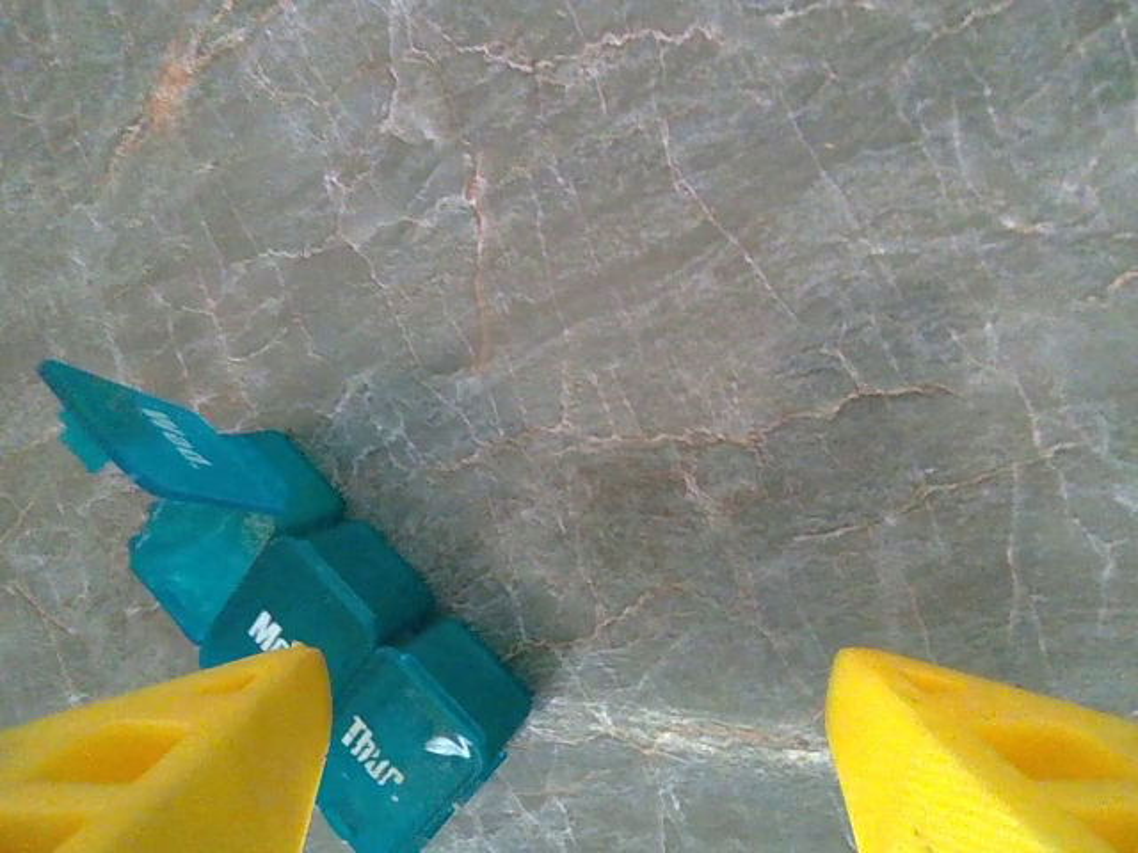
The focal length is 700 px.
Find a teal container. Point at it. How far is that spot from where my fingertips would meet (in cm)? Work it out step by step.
Where the fingertips would meet: at (578, 682), depth ≈ 9.3 cm
Teal container: at (429, 715), depth ≈ 12.1 cm
Ahead = object depth − fingertip depth = 12.1 − 9.3 = 2.8 cm
Right of the fingertips ≈ -2.6 cm
Down from the fingertips ≈ 1.7 cm
Distance = √(ahead² + right² + down²) = √(2.8² + (-2.6)² + 1.7²) = 4.2 cm
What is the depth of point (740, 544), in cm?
12.2
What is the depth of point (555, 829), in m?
0.141
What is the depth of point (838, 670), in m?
0.091
